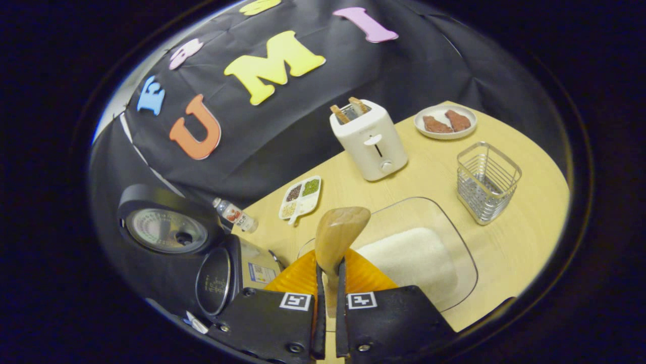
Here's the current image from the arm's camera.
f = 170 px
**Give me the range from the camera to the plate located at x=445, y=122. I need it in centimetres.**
Approximately 35.1 centimetres.

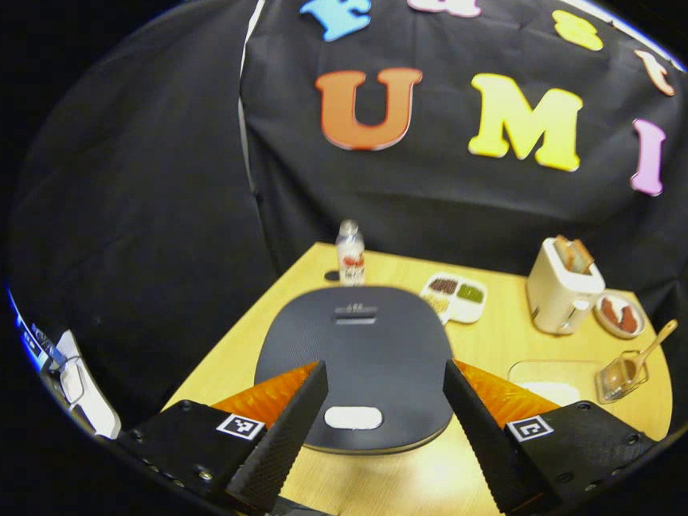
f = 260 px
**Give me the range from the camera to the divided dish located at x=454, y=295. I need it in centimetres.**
Approximately 51.8 centimetres.

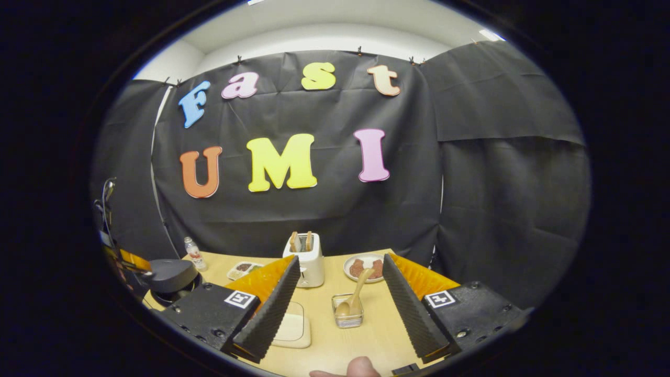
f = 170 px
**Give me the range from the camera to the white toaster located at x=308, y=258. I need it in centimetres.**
Approximately 48.8 centimetres.

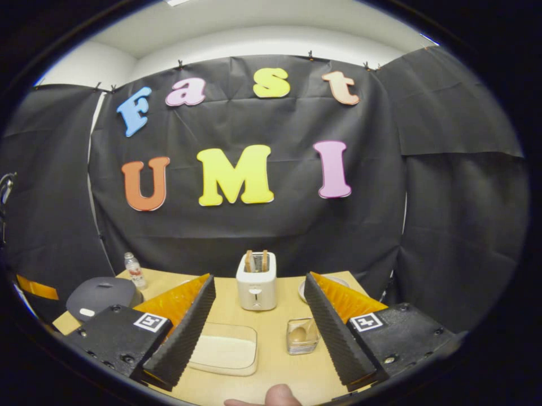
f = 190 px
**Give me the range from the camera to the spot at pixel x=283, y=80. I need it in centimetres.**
Approximately 80.0 centimetres.

